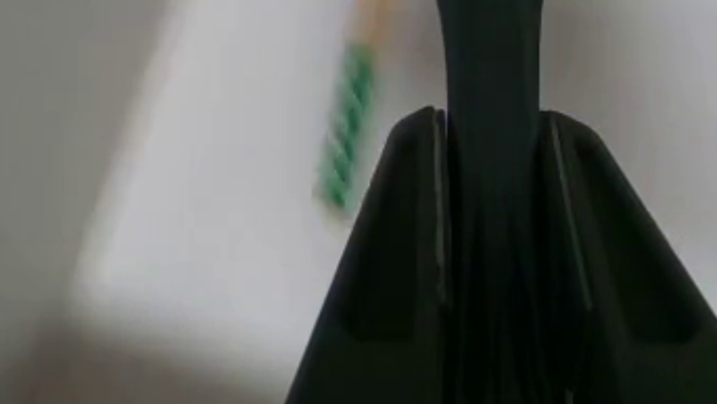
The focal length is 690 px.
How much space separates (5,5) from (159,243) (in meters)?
0.13

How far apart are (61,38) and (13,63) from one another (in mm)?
23

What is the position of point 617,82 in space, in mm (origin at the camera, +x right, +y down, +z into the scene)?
(117, -54, 292)

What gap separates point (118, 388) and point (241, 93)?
142mm

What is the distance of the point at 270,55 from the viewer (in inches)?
12.66

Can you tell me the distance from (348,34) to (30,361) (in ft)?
0.64

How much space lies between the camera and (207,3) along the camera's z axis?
32.7 centimetres

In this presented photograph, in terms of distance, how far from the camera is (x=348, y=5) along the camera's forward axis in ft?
1.04

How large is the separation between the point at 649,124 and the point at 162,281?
23.0 cm

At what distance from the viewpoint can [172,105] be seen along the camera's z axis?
328 millimetres

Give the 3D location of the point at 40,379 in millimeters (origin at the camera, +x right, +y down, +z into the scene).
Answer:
(-135, 75, 317)

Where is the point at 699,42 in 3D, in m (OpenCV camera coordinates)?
(0.154, -0.072, 0.287)

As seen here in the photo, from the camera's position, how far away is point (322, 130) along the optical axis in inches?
12.38

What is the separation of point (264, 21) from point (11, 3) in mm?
116

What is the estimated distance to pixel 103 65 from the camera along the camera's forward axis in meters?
0.29

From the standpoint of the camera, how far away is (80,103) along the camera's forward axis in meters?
0.28

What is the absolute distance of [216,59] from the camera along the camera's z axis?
32.5cm

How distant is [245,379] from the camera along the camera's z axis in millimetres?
312
